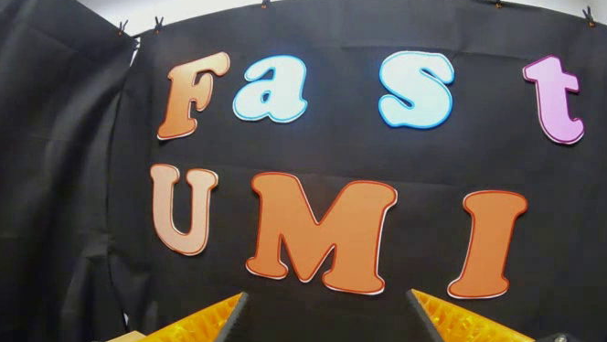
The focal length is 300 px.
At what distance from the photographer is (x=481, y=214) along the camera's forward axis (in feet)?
1.945

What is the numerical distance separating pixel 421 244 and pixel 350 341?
34.7 centimetres

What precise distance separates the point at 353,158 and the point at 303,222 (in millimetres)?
219

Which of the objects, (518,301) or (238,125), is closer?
(518,301)

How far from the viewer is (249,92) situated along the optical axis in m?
0.877

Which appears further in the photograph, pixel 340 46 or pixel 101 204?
pixel 101 204

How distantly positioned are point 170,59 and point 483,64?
3.668 feet

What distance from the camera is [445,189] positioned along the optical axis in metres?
0.632

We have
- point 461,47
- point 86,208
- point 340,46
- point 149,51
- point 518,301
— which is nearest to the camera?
point 518,301

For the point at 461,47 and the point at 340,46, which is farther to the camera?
the point at 340,46

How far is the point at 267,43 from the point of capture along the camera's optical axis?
895 millimetres

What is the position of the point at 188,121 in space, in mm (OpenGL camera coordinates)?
(-391, 192, -954)

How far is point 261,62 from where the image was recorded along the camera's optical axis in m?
0.881

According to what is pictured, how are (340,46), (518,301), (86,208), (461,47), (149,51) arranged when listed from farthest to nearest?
(149,51) > (86,208) > (340,46) > (461,47) > (518,301)

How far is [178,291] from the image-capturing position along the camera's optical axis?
0.893m

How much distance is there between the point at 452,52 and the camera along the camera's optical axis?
675 millimetres

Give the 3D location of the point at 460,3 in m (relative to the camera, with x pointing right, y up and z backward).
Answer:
(0.464, 0.595, -0.686)

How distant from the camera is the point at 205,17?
1.051 metres

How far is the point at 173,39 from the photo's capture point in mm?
1091

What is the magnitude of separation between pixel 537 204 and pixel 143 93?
139.8 centimetres

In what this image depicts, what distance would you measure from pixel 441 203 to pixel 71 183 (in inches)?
50.00

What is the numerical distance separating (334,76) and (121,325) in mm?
1383

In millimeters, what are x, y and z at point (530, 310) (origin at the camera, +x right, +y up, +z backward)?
(552, -400, -503)
